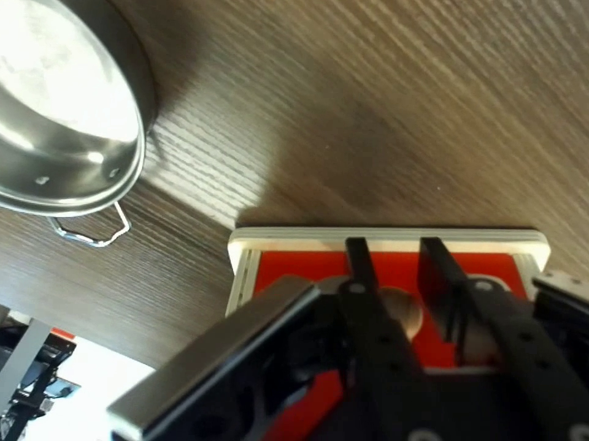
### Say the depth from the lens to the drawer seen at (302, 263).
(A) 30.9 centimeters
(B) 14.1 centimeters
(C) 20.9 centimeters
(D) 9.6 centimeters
C

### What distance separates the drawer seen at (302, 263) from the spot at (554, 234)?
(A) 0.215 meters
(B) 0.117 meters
B

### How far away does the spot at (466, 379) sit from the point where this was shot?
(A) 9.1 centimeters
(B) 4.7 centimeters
A

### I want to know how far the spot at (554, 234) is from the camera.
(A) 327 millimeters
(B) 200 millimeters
B

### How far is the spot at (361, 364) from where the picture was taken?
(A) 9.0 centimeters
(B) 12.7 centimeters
A

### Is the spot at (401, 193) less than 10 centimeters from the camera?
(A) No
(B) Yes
A

